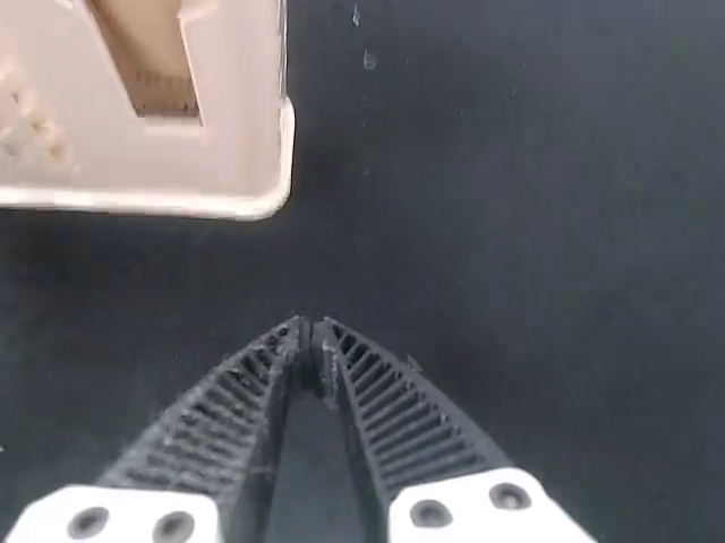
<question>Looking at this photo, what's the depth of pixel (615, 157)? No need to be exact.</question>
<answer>0.26 m.</answer>
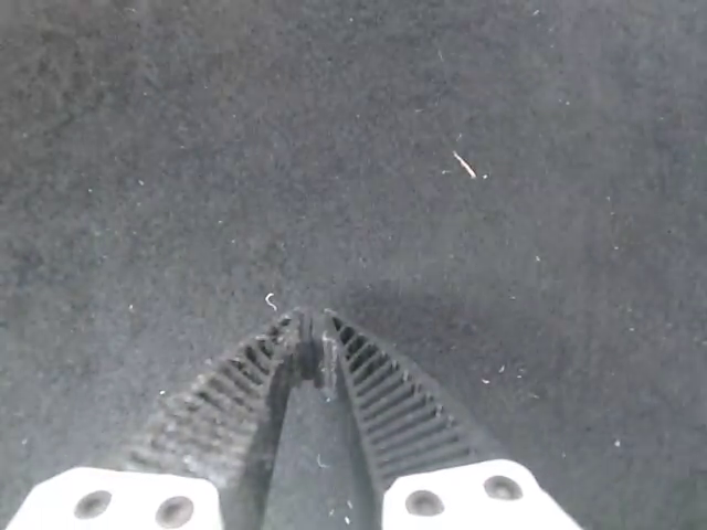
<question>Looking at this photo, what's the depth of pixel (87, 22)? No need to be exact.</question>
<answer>0.15 m.</answer>
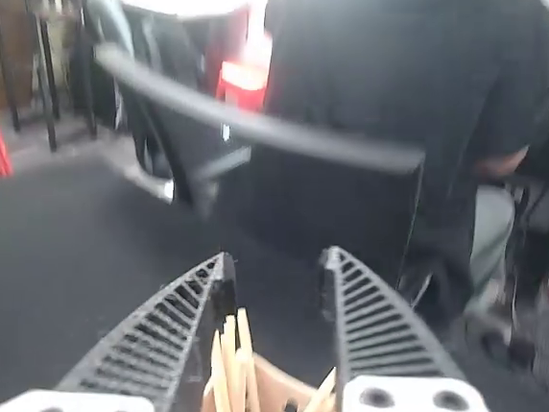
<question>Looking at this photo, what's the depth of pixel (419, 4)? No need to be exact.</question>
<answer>0.48 m.</answer>
